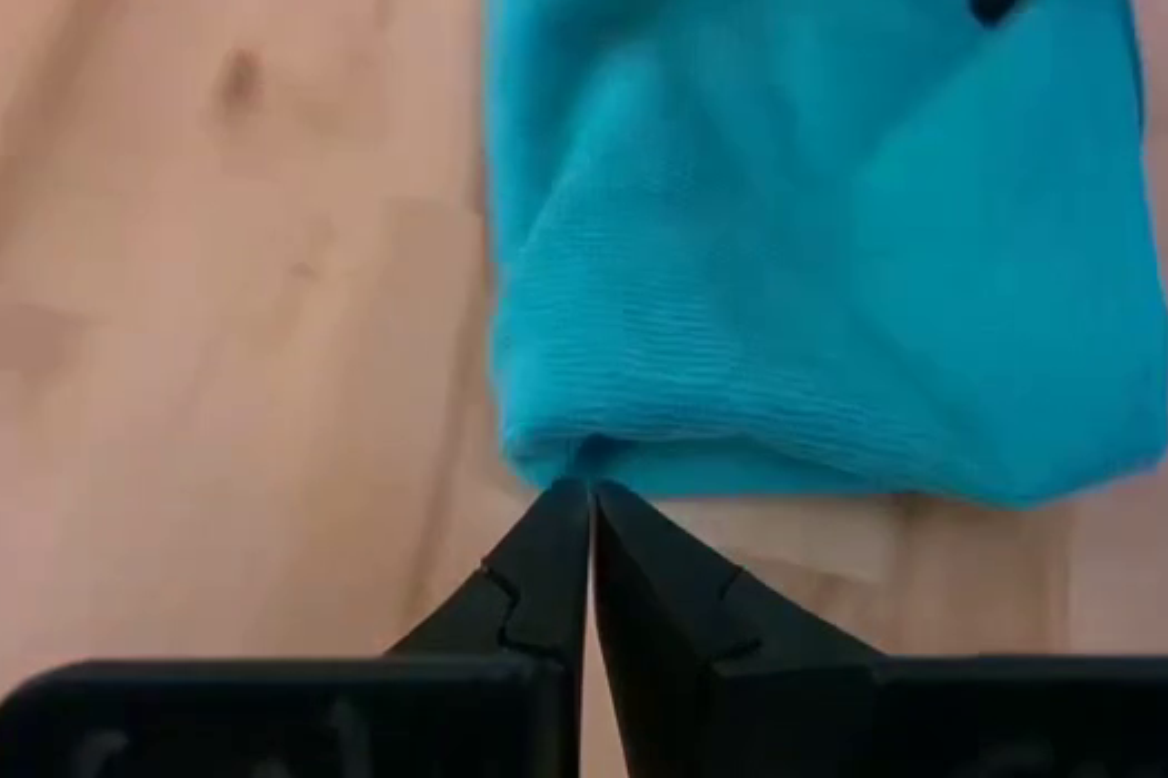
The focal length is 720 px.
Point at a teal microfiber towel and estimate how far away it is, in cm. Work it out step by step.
Pixel: (830, 296)
Edges: (495, 242), (1151, 242)
Apparent size = 1151 - 495 = 656 px
Actual size ~ 13.6 cm
Distance from the camera = focal length * actual size / apparent size = 720 * 13.6 / 656 = 14.9 cm
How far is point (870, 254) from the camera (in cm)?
15.5
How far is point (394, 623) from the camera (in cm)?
14.6
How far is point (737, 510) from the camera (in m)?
0.158
